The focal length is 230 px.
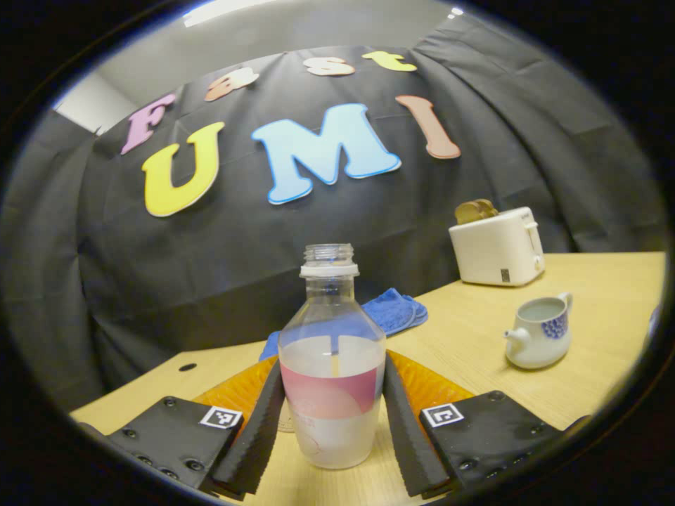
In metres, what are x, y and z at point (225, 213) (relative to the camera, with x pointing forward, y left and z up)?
(0.565, 0.313, 0.126)

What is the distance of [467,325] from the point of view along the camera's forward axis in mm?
333

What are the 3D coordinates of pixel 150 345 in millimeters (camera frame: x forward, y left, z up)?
(537, 682, -384)

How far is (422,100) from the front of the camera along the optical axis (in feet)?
2.077

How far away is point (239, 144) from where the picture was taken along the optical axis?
0.577 metres

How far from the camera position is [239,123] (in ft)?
1.913

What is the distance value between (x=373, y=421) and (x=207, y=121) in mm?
952

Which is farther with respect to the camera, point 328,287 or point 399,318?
point 399,318

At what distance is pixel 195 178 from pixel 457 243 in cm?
79.1

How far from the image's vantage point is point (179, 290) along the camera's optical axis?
55.0cm

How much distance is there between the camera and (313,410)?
9.2 centimetres

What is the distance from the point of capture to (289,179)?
22.53 inches

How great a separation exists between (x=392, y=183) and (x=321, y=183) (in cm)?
20.1

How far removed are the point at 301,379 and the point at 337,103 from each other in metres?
0.839

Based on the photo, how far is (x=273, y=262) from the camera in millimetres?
571

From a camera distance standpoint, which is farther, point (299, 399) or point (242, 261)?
point (242, 261)

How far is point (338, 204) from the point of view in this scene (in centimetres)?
58.3

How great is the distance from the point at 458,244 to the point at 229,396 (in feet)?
1.963

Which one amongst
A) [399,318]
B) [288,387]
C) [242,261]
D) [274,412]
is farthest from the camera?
[242,261]

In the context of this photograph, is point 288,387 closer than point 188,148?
Yes

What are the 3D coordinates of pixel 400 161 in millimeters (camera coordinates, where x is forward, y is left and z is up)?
(607, -191, 310)

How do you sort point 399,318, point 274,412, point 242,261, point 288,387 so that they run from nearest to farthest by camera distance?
point 274,412, point 288,387, point 399,318, point 242,261

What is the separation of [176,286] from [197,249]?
0.498ft
